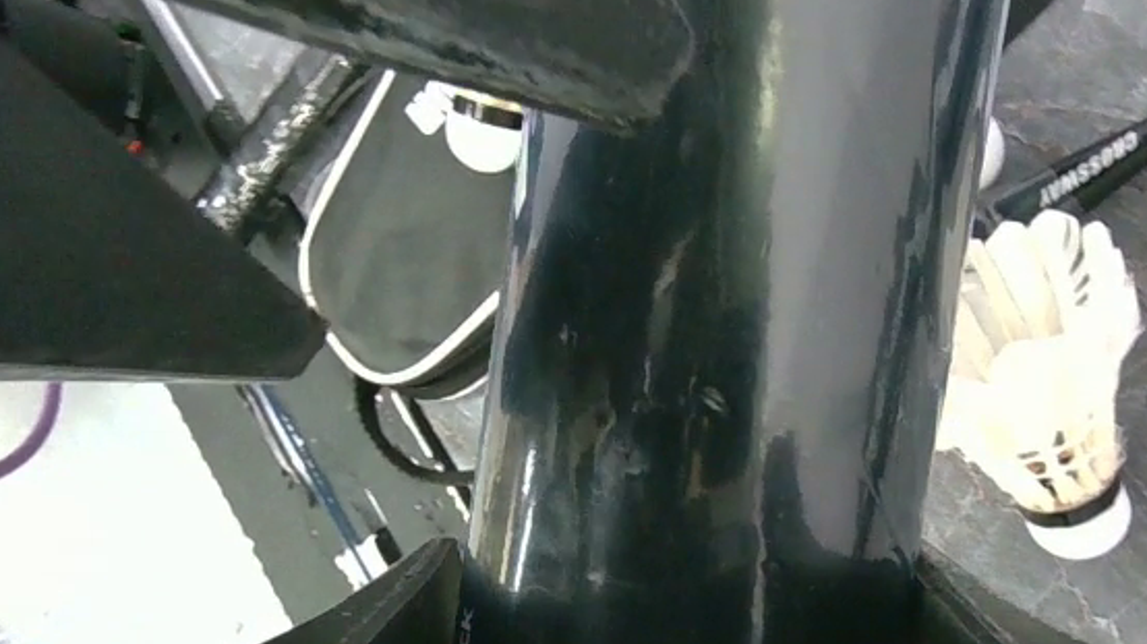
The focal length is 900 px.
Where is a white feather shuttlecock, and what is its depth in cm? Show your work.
Pixel: (1050, 301)
Endpoints: (1031, 535), (1048, 212)
Size in pixels = √((1048 - 1031)² + (535 - 212)²) = 323 px
Real size ≈ 8.3 cm
Distance from the camera = focal length · real size / size in pixels = 900 · 8.3 / 323 = 23.1 cm
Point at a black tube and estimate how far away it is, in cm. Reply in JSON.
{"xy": [721, 359], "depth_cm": 10.2}
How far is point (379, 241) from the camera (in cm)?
34.1
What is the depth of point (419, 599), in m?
0.11
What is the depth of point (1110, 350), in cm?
20.2
